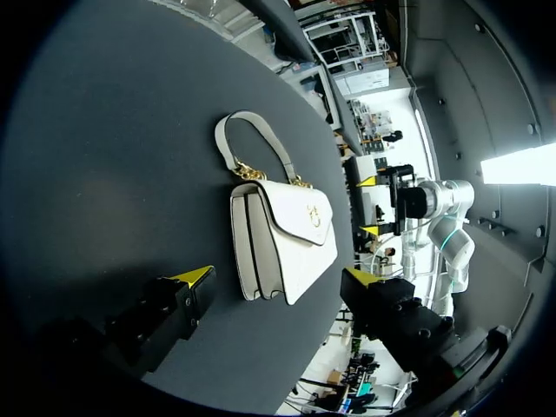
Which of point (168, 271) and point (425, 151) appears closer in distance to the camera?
point (168, 271)

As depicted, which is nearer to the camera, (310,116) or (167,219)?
(167,219)

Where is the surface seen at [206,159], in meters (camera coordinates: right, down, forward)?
(-0.077, -0.051, 0.183)

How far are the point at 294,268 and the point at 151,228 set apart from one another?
0.480 feet

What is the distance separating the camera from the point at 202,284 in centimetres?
8.8

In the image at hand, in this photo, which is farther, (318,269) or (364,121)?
(364,121)

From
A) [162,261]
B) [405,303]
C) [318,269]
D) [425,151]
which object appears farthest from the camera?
[425,151]

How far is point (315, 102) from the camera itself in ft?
10.06

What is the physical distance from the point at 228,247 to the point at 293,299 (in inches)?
3.59

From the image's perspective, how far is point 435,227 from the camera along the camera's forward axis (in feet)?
1.23

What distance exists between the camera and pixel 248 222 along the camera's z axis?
0.19 metres

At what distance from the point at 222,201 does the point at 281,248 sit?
0.08 meters

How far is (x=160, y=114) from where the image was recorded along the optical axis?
134mm

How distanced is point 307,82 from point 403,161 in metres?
4.21

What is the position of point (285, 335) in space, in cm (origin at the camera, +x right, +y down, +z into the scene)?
(1.3, 21.9, 25.7)

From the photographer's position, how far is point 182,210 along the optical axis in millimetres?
154

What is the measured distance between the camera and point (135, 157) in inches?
4.54

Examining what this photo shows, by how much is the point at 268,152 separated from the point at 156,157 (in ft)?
0.61

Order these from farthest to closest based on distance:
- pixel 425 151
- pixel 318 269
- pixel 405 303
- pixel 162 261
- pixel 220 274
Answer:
pixel 425 151 → pixel 318 269 → pixel 220 274 → pixel 162 261 → pixel 405 303

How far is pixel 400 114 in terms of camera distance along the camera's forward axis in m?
4.00

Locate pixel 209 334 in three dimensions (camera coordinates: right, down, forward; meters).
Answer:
(-0.071, 0.134, 0.149)

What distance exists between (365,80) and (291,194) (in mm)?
5053

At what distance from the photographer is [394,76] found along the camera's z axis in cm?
346.8
